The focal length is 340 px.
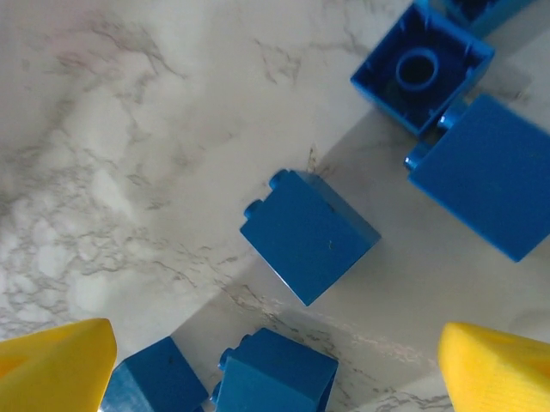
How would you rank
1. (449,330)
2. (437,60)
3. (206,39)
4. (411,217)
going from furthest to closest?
(206,39) → (411,217) → (437,60) → (449,330)

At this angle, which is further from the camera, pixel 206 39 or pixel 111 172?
pixel 111 172

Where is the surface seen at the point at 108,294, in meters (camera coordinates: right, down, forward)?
(-0.101, 0.052, 0.204)

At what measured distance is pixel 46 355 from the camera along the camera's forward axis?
6.9 centimetres

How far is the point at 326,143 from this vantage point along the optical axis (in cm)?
14.7

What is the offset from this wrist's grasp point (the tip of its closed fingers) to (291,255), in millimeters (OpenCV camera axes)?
(5, -20, 27)

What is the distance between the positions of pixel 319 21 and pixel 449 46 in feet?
0.197

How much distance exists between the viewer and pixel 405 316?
13.5cm

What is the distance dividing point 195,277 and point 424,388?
0.116 m

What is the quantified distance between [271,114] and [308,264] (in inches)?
2.97

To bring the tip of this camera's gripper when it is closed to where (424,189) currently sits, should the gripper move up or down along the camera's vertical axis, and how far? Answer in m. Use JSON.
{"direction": "up", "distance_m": 0.042}

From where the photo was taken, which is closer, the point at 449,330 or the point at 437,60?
the point at 449,330

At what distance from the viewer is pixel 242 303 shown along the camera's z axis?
16.6cm

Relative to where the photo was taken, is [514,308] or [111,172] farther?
[111,172]

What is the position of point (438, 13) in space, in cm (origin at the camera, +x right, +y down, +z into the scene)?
(5.5, -6.5, 11.2)

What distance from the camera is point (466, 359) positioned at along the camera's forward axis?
0.265 ft

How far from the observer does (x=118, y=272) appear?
20.0 cm

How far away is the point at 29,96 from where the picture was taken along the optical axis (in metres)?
0.231

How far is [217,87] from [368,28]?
0.245 feet

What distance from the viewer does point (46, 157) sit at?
22.5cm

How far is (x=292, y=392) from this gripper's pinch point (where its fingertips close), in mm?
42

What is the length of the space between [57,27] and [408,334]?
27.1 centimetres

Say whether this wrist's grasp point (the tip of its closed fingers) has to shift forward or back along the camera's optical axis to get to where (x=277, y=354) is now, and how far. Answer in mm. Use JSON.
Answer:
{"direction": "forward", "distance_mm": 47}

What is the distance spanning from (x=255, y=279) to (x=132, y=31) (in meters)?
0.156

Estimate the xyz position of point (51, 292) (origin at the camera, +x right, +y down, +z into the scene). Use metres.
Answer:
(-0.151, 0.057, 0.227)

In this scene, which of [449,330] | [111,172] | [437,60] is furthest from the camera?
[111,172]

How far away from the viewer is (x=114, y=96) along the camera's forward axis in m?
0.198
